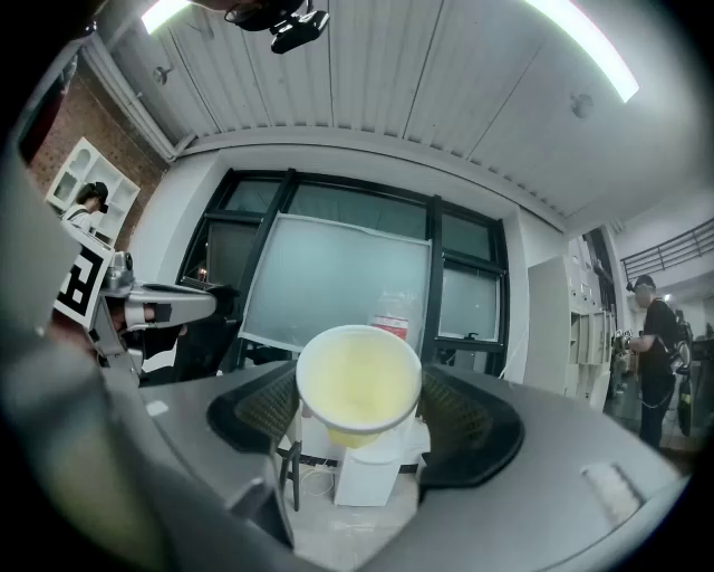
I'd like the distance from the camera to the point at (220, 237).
1.50m.
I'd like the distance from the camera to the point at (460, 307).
1.51m.
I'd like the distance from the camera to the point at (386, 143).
1.37m.
